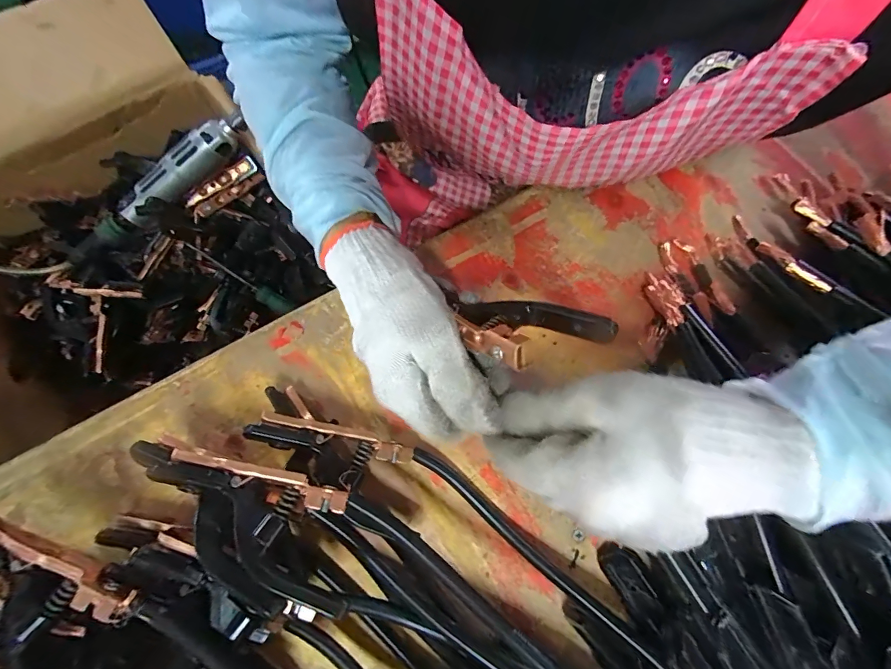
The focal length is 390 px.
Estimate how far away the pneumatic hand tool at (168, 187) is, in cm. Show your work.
Edge pixels: (70, 264), (242, 118)
Physical span across the view ≈ 25.4 cm
Span in the image = √((242 − 70)² + (264 − 118)²) = 226 px
Depth = focal length × physical span ÷ span in the image = 390 × 25.4 ÷ 226 = 43.8 cm
